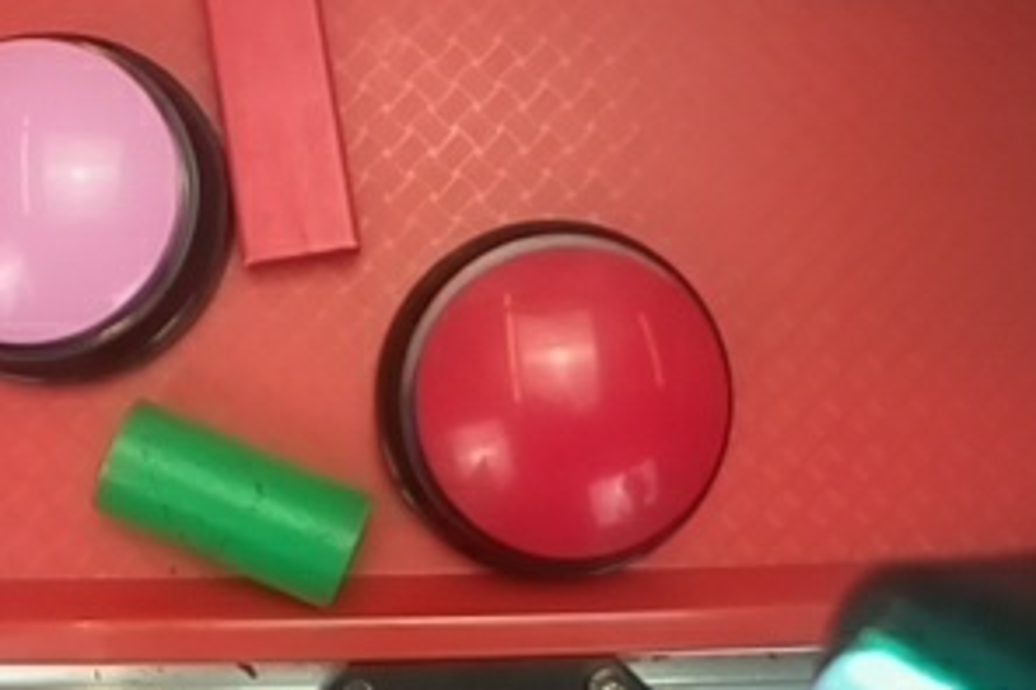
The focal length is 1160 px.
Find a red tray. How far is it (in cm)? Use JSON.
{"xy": [918, 180], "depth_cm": 30.1}
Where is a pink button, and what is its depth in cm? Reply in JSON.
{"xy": [33, 201], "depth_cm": 26.2}
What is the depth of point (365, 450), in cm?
29.0
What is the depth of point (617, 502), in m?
0.259
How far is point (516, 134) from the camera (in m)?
0.298
